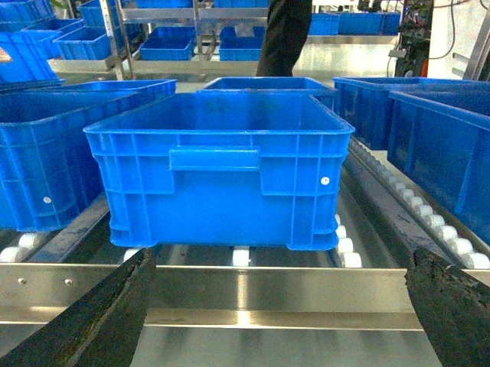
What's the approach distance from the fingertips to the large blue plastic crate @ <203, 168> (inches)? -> Around 9.2 in to go.
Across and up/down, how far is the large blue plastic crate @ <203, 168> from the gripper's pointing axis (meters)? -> Go 0.067 m to the left and 0.082 m down.
